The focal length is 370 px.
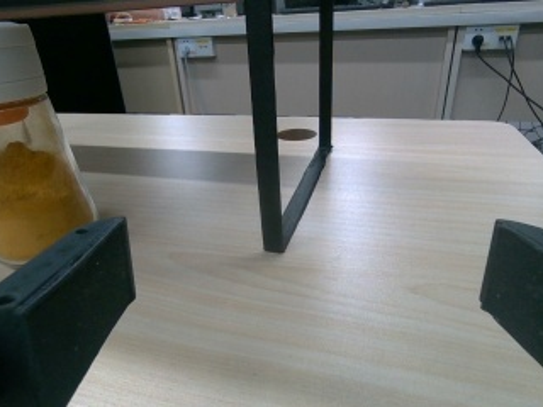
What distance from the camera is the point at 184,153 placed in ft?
1.628

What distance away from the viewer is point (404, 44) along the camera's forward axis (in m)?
1.336

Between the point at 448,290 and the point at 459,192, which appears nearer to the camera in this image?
the point at 448,290

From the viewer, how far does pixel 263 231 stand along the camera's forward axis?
0.278m

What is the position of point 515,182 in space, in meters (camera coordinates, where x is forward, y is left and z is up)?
(0.375, -0.249, 0.022)

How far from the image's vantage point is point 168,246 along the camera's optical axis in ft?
0.970

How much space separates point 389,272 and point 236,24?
1.471 m

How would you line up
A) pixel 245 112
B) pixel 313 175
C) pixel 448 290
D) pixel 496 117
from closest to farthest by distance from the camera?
pixel 448 290, pixel 313 175, pixel 496 117, pixel 245 112

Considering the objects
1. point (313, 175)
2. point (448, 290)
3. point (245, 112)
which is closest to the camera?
point (448, 290)

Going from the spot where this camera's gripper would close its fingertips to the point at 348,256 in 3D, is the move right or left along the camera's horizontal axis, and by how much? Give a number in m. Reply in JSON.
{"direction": "right", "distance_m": 0.048}

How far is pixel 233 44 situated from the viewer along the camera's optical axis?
1.536 meters

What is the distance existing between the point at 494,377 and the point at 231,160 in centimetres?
35.6

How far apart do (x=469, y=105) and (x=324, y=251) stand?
4.402 ft

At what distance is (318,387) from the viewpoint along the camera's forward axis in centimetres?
18.0

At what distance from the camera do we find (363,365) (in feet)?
0.626

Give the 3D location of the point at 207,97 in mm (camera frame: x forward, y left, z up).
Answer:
(1694, 292, 488)

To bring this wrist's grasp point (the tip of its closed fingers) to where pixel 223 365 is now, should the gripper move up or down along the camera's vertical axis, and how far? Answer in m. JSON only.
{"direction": "down", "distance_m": 0.079}

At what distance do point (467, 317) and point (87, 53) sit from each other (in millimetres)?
1570

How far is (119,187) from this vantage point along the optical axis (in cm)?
40.6

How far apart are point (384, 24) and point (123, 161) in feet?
3.880

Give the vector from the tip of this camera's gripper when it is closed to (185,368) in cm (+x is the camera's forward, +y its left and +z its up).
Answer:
(8.0, 5.4, -8.0)

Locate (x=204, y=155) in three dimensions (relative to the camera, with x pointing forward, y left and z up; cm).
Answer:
(48.7, 8.8, 6.4)

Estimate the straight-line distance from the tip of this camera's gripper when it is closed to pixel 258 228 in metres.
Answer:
0.205

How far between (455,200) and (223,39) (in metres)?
1.426

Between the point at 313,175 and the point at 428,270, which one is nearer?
the point at 428,270

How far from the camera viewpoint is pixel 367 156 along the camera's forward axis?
0.457 meters

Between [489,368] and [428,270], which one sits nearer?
[489,368]
